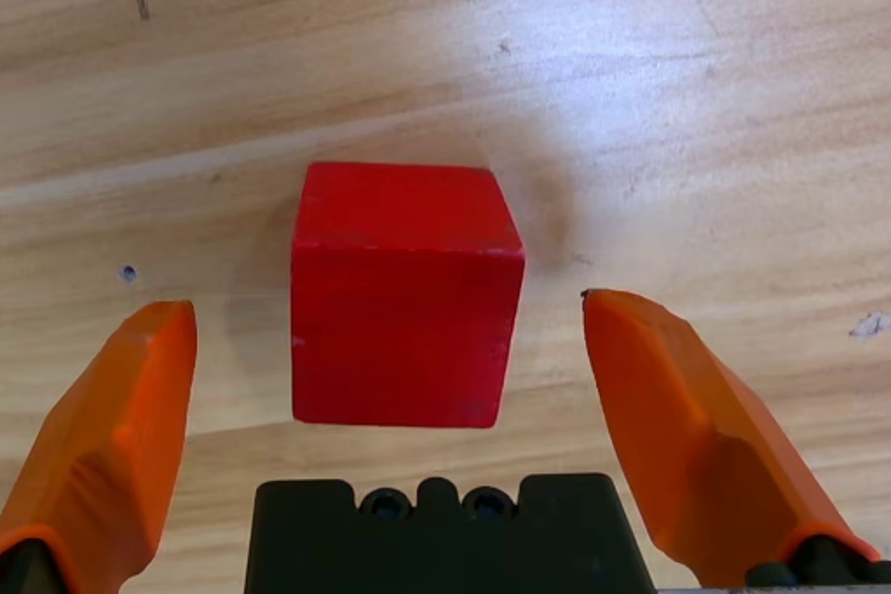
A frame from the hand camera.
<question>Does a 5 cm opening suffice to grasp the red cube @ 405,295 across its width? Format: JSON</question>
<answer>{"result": true}</answer>
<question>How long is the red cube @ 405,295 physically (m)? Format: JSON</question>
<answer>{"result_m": 0.055}</answer>
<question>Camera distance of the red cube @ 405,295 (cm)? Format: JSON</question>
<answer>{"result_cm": 11.8}</answer>
